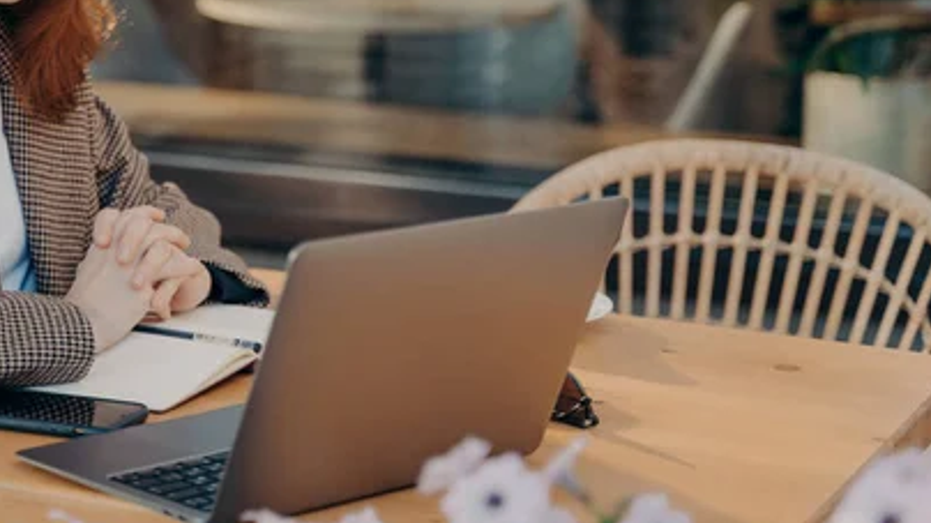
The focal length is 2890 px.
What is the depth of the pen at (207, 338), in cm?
318.3
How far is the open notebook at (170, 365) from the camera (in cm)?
303.1
